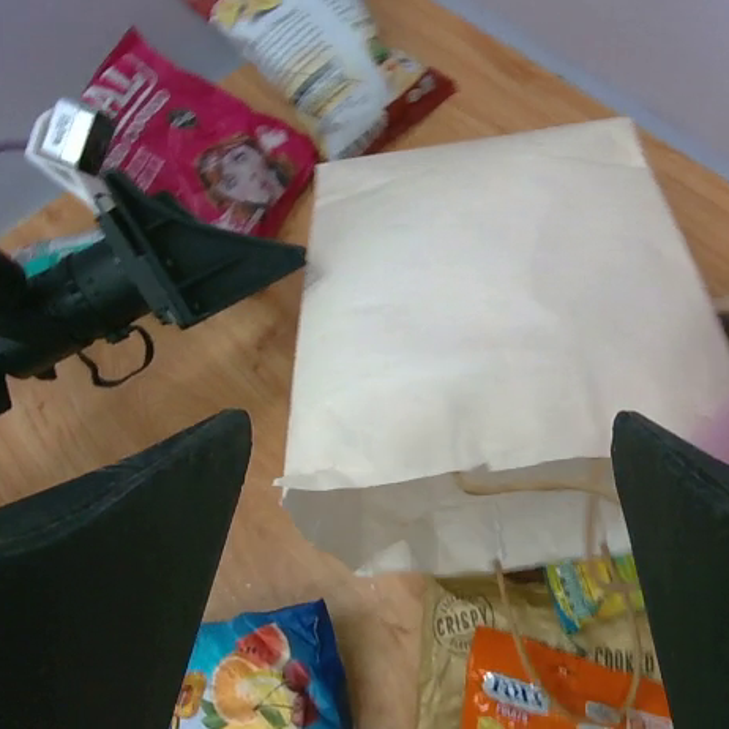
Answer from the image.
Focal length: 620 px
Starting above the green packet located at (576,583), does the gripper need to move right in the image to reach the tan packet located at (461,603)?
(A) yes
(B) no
B
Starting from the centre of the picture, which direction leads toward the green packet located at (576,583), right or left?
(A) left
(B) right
B
